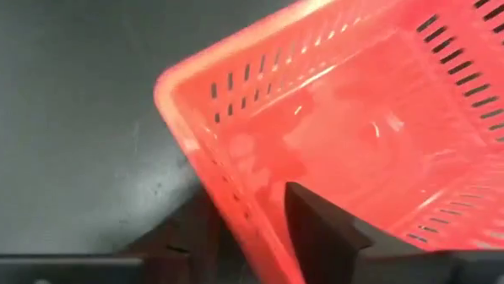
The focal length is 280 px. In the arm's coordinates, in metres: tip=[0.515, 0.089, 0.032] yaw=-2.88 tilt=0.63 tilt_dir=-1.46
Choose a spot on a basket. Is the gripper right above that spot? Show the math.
Basket: pixel (335, 144)
Where the gripper would land: (250, 201)
Error right in the picture ≈ 0.042 m
Error up in the picture ≈ 0.028 m
Picture right, in the arm's axes = (cos(yaw), sin(yaw)) = (cos(-2.88), sin(-2.88)) = (-0.966, -0.259)
Picture up, in the arm's axes = (-sin(yaw), cos(yaw)) = (0.259, -0.966)
Move = error right × picture right + error up × picture up = 0.042 × (-0.966, -0.259) + 0.028 × (0.259, -0.966) = (-0.033, -0.038) m
Goal = tip + move = (0.515, 0.089) + (-0.033, -0.038) = (0.482, 0.051) m
Length of the move = √((-0.033)² + (-0.038)²) = 0.050 m
Lined up (within 0.02 m)? 0.050 ≥ 0.02, so no
